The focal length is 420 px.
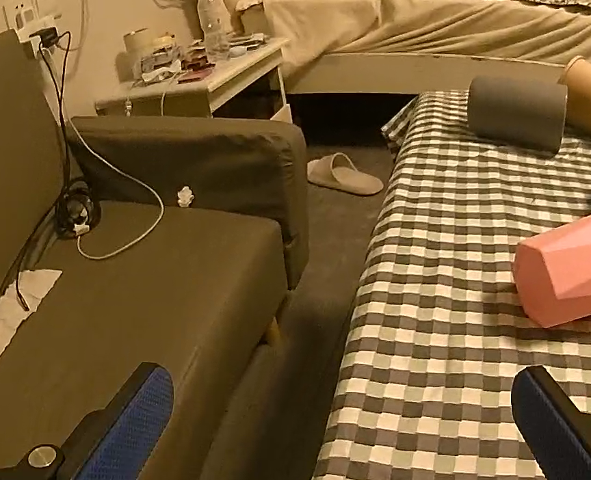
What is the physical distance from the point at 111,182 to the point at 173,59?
0.377 meters

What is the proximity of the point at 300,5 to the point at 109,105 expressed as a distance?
68.3 centimetres

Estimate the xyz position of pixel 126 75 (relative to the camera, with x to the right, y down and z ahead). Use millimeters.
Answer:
(-507, -482, 1109)

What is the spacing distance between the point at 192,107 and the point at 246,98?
1.215 ft

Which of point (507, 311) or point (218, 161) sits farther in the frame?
point (218, 161)

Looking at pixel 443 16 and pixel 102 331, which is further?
pixel 443 16

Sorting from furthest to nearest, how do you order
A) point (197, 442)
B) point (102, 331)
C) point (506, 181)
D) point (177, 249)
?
point (177, 249) > point (102, 331) > point (197, 442) > point (506, 181)

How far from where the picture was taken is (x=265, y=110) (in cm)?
128.7

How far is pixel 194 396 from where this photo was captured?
485 millimetres

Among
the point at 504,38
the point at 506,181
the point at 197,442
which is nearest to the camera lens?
the point at 506,181

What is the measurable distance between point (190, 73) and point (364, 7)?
1.962 feet

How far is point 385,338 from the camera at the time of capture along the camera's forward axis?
22.9cm

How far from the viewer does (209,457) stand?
0.684m

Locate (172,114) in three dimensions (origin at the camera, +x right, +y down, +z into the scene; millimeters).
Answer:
(-296, -295, 938)

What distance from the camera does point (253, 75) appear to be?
3.583ft

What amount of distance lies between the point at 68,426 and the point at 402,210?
46.0cm

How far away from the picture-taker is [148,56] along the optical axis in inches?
37.67

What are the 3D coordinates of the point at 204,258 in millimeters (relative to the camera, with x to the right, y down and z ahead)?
(-143, 28, 646)

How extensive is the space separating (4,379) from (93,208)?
39.9 centimetres

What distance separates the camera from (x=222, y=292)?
0.588m

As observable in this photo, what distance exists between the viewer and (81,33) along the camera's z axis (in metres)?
0.911

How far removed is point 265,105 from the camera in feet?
4.246

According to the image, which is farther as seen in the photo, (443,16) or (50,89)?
(443,16)
